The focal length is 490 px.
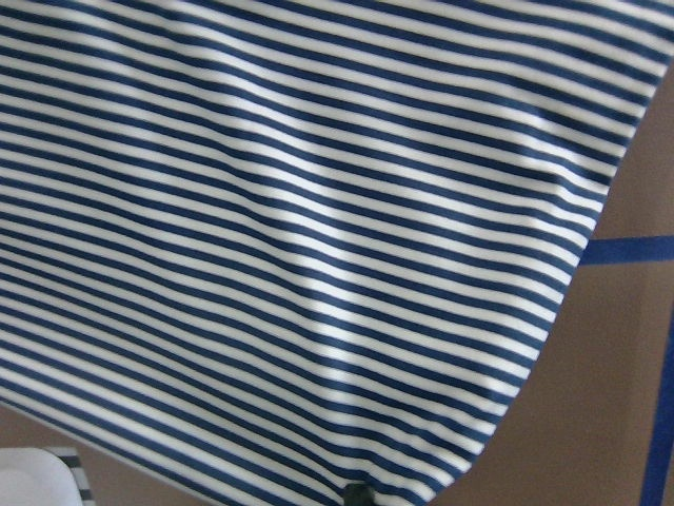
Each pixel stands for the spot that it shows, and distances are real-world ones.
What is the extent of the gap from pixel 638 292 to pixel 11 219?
0.274 m

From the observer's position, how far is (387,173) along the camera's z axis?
20.0 cm

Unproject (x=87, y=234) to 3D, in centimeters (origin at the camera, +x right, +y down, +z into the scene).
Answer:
(-11.1, -0.8, 21.7)

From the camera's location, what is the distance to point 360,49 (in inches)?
7.84

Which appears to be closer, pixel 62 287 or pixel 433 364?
pixel 433 364

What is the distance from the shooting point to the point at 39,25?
209mm

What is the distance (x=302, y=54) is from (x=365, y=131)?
42mm

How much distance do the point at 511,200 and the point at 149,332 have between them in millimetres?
164

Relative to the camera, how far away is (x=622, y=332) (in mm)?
204

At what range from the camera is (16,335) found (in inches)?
8.72

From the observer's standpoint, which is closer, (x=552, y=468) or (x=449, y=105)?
(x=449, y=105)

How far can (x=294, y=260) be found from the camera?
200 mm

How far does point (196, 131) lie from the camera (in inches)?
8.31

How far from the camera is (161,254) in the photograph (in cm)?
21.1

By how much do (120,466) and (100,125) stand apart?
15.7 cm

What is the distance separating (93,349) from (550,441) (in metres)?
0.208

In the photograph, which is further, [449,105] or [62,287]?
[62,287]

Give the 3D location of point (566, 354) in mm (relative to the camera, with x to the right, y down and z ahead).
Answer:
(96, 44, 206)

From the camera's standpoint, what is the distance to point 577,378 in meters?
0.210

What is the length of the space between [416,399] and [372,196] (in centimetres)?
8.4

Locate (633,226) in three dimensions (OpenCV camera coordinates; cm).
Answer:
(11.8, -1.0, 19.5)
